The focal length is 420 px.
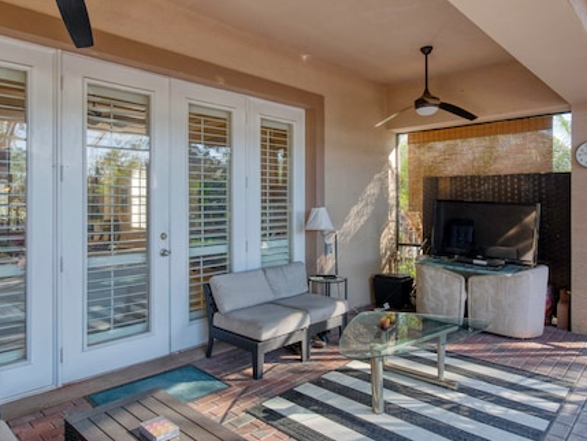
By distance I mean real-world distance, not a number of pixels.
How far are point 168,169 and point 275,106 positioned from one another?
1.57 meters

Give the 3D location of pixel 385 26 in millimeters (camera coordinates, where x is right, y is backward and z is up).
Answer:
(852, -3965, 1826)

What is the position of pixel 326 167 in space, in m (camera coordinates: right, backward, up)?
(0.38, -5.09, 0.64)

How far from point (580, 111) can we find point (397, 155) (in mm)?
2291

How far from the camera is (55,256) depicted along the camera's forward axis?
9.84 feet

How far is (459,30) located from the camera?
13.4 ft

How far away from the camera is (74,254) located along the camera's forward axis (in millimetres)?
3109

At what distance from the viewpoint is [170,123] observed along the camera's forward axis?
12.1 ft

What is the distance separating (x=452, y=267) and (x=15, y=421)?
4277 mm

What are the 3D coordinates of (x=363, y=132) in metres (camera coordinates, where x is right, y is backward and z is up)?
(0.92, -5.67, 1.19)

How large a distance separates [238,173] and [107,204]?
1401 millimetres

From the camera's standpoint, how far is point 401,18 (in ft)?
12.4

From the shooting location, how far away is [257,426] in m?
2.64

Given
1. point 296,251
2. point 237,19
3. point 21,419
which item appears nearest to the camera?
point 21,419

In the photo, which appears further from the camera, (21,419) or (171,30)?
(171,30)

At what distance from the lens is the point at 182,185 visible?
12.5ft

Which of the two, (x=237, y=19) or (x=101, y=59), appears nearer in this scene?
(x=101, y=59)

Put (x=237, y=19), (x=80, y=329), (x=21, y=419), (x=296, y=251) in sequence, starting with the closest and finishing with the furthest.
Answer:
(x=21, y=419) → (x=80, y=329) → (x=237, y=19) → (x=296, y=251)

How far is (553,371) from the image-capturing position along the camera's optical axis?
12.0 ft

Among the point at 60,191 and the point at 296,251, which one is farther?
the point at 296,251

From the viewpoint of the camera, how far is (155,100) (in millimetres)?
3565

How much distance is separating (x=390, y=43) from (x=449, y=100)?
1.53 meters

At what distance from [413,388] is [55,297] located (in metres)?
2.73
